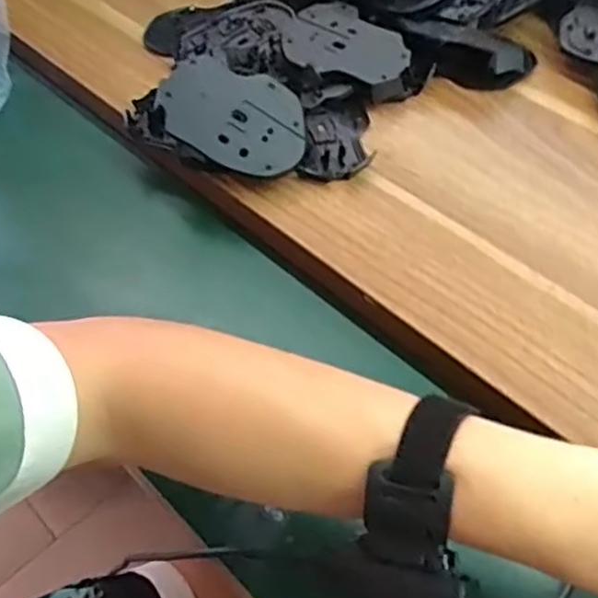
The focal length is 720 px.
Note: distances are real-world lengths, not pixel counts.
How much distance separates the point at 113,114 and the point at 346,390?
34.2 cm

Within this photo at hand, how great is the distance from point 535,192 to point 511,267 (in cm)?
8.3

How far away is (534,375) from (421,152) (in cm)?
20.0

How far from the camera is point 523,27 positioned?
2.116 ft

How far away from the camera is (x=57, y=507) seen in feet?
3.678

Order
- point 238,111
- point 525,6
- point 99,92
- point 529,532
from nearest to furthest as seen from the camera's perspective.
point 529,532 < point 238,111 < point 99,92 < point 525,6

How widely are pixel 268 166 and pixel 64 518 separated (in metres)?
0.830

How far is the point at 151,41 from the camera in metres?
0.612

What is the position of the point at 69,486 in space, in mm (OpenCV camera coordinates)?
(-376, 307, 1140)

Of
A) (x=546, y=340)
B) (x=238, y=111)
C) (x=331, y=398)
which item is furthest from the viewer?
(x=238, y=111)

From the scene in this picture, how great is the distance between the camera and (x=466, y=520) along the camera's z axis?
295mm

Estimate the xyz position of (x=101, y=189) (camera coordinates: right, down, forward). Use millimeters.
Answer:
(-147, -81, 527)

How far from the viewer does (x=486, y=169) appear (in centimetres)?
54.8

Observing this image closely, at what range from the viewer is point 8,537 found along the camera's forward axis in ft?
3.606

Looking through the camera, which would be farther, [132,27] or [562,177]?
[132,27]

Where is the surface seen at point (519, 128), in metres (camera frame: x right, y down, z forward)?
(0.172, -0.134, 0.581)

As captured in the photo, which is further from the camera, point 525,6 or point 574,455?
point 525,6

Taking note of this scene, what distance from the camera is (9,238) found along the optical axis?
0.521 m

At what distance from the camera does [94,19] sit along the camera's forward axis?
24.64 inches

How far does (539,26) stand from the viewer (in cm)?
64.2

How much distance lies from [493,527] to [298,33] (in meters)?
0.442

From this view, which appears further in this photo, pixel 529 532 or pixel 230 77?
pixel 230 77

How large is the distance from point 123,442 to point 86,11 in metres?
0.457
